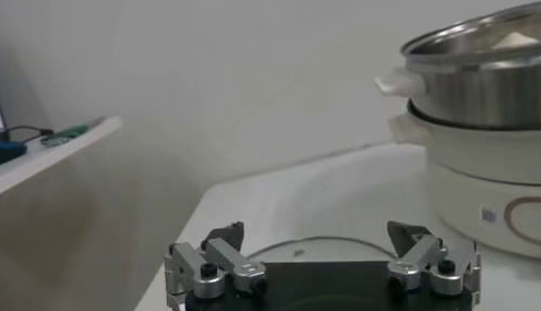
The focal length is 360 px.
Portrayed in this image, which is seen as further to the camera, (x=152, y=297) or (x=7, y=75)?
(x=7, y=75)

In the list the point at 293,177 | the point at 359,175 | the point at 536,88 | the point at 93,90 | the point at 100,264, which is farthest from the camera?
the point at 100,264

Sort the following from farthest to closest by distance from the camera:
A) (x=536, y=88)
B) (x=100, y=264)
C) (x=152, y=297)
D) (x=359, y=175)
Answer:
1. (x=100, y=264)
2. (x=359, y=175)
3. (x=152, y=297)
4. (x=536, y=88)

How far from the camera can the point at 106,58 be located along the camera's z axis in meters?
0.751

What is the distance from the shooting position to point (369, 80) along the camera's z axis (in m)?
0.698

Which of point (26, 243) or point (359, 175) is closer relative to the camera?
point (359, 175)

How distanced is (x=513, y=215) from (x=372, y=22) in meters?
0.457

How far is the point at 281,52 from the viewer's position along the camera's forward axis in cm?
70.2

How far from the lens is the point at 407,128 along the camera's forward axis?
0.411 metres

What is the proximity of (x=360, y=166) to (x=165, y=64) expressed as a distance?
440mm

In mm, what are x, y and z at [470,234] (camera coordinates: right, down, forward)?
(221, 87, 380)

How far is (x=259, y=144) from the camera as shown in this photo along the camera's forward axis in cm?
77.7

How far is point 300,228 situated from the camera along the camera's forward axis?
53.3cm

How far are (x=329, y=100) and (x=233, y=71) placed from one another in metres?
0.203

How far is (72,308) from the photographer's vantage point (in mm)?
1011

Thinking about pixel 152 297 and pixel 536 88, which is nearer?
pixel 536 88

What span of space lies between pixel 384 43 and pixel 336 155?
0.245 metres

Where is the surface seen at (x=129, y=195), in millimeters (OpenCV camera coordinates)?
(-327, 93, 862)

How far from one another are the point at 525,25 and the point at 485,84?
0.258 metres

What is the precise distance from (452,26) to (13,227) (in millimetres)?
1065

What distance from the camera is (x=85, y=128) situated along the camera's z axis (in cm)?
62.3

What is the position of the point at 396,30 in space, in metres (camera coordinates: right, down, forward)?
(0.240, -0.239, 0.657)

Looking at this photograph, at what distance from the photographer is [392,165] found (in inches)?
24.86
